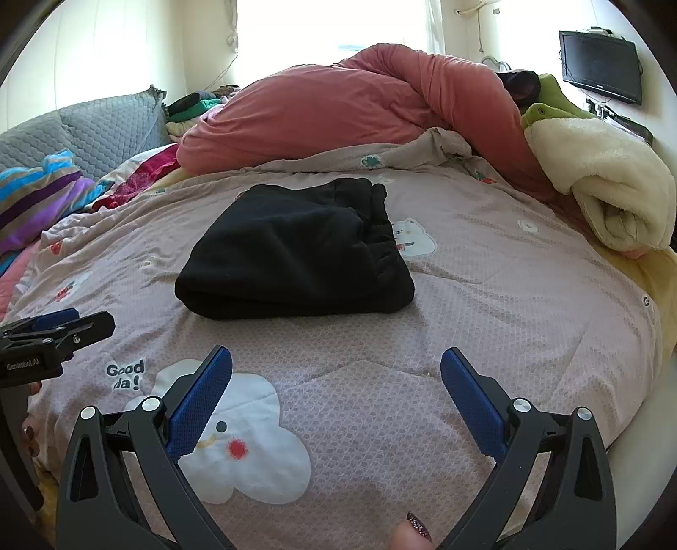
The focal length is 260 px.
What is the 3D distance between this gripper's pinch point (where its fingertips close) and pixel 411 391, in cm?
6.0

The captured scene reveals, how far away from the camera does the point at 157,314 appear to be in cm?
22.7

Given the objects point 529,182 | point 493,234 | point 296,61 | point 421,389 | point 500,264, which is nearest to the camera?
point 421,389

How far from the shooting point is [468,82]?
36.9 cm

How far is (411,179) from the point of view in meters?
0.48

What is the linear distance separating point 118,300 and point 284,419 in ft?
0.93

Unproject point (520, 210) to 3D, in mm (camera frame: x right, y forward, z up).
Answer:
(301, 339, 110)

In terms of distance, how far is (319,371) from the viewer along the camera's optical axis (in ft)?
0.55

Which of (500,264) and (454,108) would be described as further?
(454,108)

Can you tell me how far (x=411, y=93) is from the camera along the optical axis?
49.0 centimetres

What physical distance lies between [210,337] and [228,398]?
0.227 feet

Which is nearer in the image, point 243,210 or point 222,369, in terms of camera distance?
point 222,369

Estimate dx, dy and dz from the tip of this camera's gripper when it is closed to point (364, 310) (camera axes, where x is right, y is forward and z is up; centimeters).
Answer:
(2.1, 7.8, 1.0)

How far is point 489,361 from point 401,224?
22.1cm

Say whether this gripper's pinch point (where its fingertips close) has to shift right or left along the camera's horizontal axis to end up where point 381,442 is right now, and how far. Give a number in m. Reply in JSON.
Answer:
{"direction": "right", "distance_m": 0.024}

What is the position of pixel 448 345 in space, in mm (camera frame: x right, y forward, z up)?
(80, 170, -49)

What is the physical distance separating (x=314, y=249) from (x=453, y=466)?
0.595 ft

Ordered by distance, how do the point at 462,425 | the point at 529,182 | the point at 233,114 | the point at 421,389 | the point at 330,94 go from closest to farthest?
the point at 462,425 → the point at 421,389 → the point at 529,182 → the point at 330,94 → the point at 233,114

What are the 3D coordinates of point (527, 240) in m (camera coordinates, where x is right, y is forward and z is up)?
(0.259, 0.280, 0.051)

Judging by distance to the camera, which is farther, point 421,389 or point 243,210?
point 243,210

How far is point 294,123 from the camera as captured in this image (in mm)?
501

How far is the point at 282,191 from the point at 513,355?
1.093ft

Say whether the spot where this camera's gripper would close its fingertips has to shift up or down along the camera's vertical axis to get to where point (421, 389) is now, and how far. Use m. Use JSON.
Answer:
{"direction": "down", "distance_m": 0.034}

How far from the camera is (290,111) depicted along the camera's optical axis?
48.9cm

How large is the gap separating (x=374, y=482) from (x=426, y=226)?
29.3 cm

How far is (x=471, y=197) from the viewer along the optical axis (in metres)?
0.38

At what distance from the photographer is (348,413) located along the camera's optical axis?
0.14 meters
